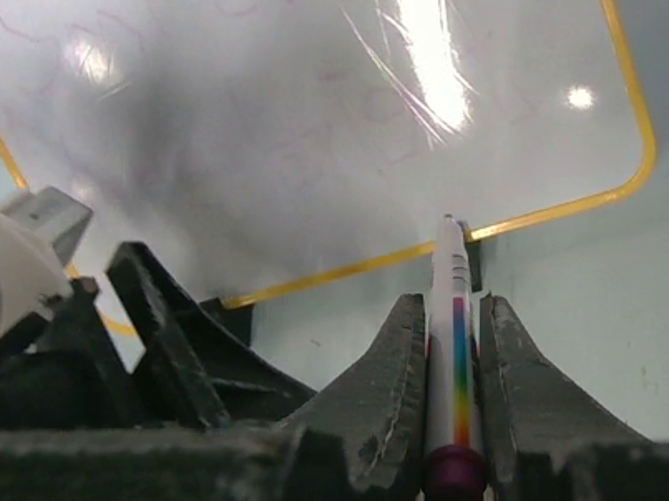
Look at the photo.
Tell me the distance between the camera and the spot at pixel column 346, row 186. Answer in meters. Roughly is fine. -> About 0.38 metres.
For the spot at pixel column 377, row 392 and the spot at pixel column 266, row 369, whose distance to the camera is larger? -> The spot at pixel column 266, row 369.
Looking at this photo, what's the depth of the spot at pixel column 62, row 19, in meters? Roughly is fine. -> About 0.40 metres.
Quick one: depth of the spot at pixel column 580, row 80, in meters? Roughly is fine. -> About 0.31 metres.
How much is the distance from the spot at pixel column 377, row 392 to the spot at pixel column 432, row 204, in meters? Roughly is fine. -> About 0.28 metres.
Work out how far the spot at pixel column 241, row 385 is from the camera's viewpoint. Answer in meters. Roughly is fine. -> About 0.31 metres.
